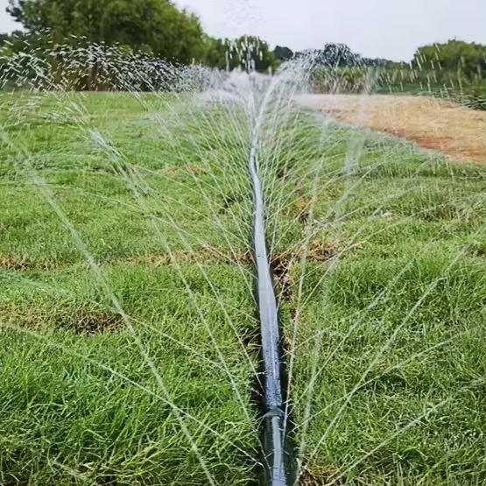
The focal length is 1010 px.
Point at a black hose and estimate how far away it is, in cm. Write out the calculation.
Location: (269, 340)
Opposite edges: (253, 135), (279, 484)
Size in the image = √((279 − 253)² + (484 − 135)²) = 350 px
Actual size ≈ 130.0 cm
Distance = focal length × actual size / size in the image = 1010 × 130.0 / 350 = 375.1 cm
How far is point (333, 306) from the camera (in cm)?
403.4
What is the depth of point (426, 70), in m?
5.25
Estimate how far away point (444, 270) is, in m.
4.15
